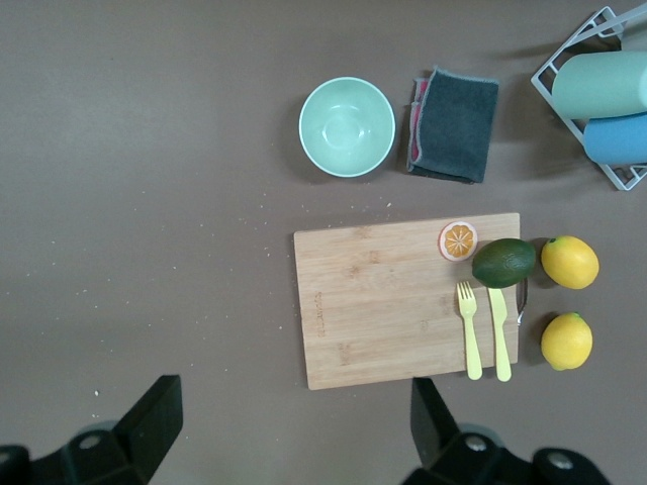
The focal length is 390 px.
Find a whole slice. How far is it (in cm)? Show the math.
Position in the image: (457, 241)
Edge pixels: (457, 221), (457, 261)
Span in pixels = 261 − 221 = 40 px
Actual span ≈ 5.7 cm
Depth = focal length × actual span / span in pixels = 390 × 5.7 / 40 = 55.6 cm
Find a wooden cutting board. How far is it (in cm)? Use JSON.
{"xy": [380, 317], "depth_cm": 57.1}
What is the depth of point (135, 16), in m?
0.488
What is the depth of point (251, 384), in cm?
58.6
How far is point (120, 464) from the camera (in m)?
0.096
